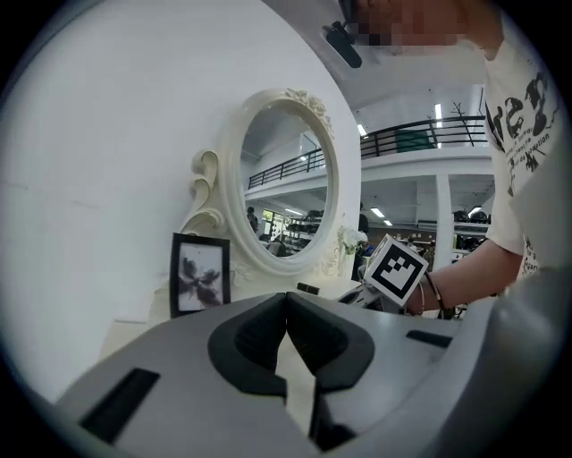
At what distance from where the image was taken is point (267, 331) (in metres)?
0.078

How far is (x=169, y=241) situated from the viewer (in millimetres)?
232

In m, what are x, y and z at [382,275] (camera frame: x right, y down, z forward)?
(0.124, 0.062, 0.144)

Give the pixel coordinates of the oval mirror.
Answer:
(288, 183)

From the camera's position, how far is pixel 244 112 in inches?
10.86

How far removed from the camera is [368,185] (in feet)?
10.140

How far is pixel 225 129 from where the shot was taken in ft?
0.864

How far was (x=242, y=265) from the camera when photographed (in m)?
0.326

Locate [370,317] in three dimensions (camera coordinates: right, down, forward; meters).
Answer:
(0.048, 0.051, 0.061)

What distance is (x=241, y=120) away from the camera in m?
0.276

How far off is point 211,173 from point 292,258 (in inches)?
13.85

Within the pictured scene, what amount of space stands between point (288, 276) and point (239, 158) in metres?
0.372

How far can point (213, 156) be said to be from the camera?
0.248 metres

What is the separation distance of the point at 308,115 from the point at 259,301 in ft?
2.169

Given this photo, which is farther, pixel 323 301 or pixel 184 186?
pixel 184 186

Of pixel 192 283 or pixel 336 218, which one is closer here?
pixel 192 283

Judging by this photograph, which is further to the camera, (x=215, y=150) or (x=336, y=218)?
(x=336, y=218)

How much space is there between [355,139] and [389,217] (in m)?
5.282
